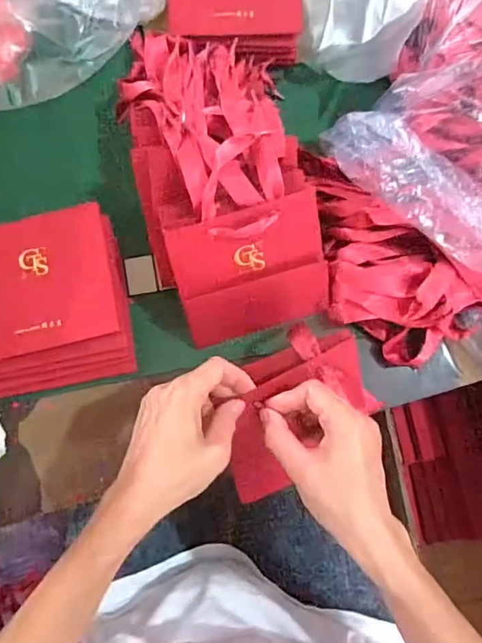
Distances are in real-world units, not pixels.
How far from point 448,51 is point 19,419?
529 millimetres

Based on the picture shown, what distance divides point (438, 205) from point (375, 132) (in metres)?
0.087

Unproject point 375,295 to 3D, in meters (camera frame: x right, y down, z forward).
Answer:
(0.127, -0.027, 0.473)

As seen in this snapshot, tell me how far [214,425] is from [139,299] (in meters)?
0.175

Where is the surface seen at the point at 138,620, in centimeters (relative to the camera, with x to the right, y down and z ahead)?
(-9.3, 26.6, 46.7)

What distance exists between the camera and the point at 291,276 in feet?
1.515

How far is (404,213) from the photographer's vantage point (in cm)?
45.3

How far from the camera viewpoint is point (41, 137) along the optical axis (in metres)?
0.524

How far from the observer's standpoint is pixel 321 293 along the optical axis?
478mm

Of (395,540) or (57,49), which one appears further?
(57,49)

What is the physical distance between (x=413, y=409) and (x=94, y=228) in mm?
627

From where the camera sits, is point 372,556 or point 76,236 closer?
point 372,556

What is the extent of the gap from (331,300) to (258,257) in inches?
3.69

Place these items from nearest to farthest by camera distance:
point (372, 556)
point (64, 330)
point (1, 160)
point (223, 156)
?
point (372, 556) < point (223, 156) < point (64, 330) < point (1, 160)

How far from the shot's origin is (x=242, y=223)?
0.419 meters

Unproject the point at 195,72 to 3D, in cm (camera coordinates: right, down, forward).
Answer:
(-4.3, -23.9, 44.9)

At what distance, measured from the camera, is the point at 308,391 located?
1.294ft

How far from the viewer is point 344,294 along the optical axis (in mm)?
484

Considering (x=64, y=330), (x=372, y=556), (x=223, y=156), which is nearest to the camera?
(x=372, y=556)

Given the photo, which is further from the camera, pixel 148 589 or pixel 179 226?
pixel 148 589

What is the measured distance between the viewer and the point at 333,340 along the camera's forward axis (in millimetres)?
438

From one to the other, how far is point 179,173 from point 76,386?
23.3cm

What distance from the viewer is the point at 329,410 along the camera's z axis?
1.248 ft
